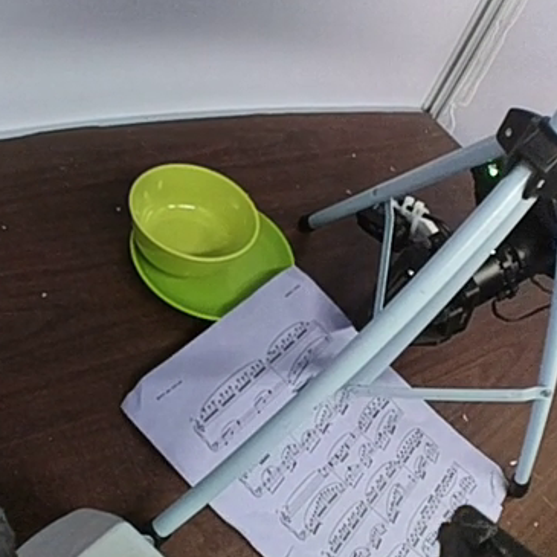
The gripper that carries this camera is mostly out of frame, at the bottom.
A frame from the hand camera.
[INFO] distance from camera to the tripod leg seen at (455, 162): 287 millimetres
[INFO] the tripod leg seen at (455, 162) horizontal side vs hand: Right
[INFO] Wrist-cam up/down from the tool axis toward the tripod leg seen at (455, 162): Up
